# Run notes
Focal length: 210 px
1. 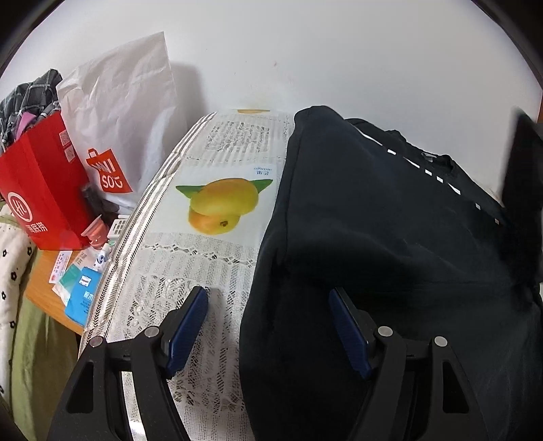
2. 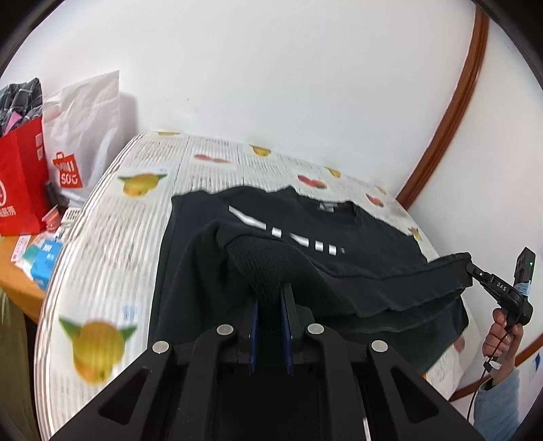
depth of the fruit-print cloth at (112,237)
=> 19.9 centimetres
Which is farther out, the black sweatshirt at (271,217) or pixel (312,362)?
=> the black sweatshirt at (271,217)
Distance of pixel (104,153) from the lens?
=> 34.0 centimetres
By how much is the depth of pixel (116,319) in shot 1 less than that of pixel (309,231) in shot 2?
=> 21.7 centimetres
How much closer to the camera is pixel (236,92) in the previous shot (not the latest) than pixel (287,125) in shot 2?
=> 20.3 centimetres
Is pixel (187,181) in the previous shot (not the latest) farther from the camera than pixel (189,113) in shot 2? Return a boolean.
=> false
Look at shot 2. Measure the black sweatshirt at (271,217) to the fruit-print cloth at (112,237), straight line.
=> 22.3 centimetres
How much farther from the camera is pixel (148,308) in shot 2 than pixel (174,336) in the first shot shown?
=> 9.7 centimetres
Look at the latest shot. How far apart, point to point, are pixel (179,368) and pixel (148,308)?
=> 13.6 centimetres
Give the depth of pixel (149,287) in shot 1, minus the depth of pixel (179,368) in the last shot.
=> 5.8 centimetres
